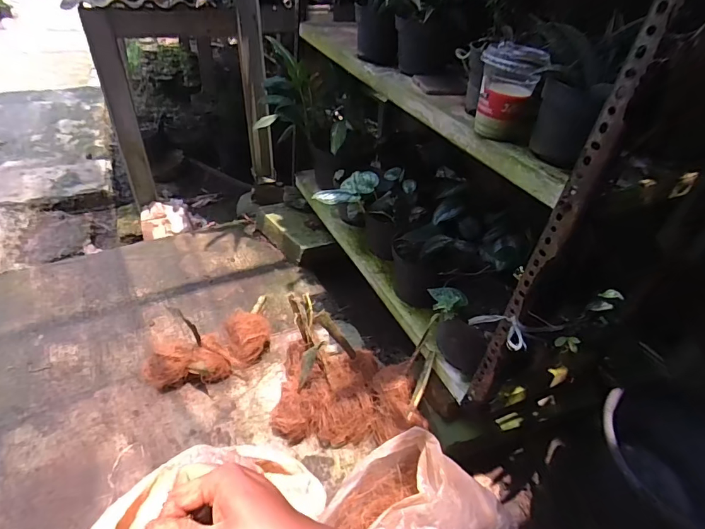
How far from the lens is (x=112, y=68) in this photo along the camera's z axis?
117.1 centimetres

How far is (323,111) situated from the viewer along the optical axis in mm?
1280

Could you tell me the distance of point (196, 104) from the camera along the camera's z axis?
88.21 inches

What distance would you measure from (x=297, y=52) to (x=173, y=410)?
3.165 feet

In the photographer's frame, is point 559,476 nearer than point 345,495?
No

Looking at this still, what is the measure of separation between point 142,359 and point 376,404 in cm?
55.3

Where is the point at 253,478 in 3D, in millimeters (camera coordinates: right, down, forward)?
(-78, 169, 330)

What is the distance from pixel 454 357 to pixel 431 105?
0.471 m

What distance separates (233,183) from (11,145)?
899 millimetres

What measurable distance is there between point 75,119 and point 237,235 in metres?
1.286

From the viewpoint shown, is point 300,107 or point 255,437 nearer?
point 255,437

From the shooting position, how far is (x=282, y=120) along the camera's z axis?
1.309 metres

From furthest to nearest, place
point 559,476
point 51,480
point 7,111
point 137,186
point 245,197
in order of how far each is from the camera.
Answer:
point 7,111 > point 245,197 > point 137,186 > point 559,476 > point 51,480

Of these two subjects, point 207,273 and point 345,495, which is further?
point 207,273

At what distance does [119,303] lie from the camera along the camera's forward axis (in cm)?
111.3

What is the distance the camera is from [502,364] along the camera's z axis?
2.099 ft

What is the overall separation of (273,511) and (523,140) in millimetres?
549

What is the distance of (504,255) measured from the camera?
0.848 metres

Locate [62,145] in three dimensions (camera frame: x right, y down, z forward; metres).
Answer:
(-1.233, -0.507, 1.797)

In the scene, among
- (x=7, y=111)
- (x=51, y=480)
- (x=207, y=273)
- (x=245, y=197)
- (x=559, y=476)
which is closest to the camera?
(x=51, y=480)

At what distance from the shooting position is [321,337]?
1.061 m

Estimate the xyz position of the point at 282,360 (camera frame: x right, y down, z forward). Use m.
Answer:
(-0.168, 0.230, 1.006)

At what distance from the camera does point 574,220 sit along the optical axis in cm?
51.0
